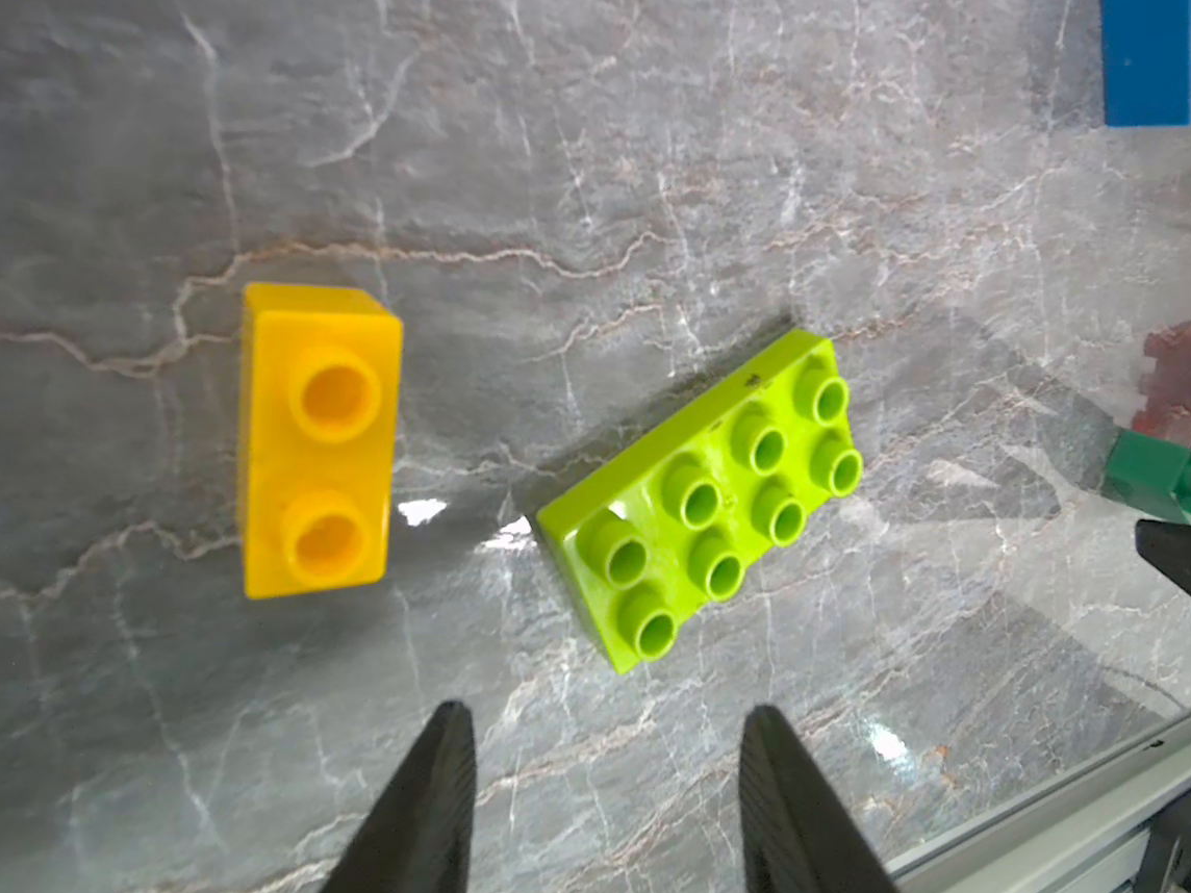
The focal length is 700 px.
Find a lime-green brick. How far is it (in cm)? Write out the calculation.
Pixel: (708, 493)
Edge pixels: (578, 599), (848, 405)
Span in pixels = √((848 − 578)² + (599 − 405)²) = 332 px
Physical span ≈ 6.1 cm
Distance from the camera = focal length × physical span ÷ span in pixels = 700 × 6.1 ÷ 332 = 12.9 cm
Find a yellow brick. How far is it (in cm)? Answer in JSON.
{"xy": [320, 337], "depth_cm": 7.5}
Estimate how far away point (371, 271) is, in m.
0.096
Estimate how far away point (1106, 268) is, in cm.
20.0
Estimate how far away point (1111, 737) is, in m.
0.286
